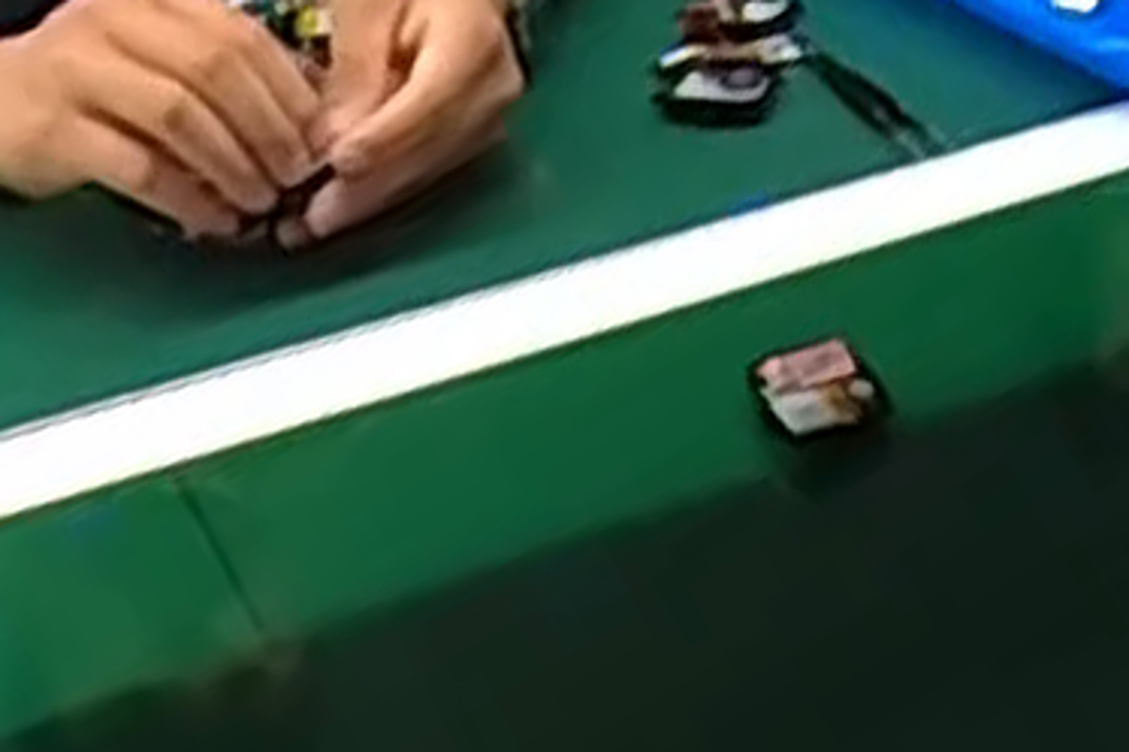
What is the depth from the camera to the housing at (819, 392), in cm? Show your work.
Edge pixels: (760, 415), (879, 380)
Physical size parallel to the image plane ≈ 3.9 cm
Apparent size = sqrt((879 - 760)^2 + (415 - 380)^2) = 124 px
Focal length ≈ 2160 px
Distance = focal length * physical size / apparent size = 2160 * 3.9 / 124 = 67.9 cm
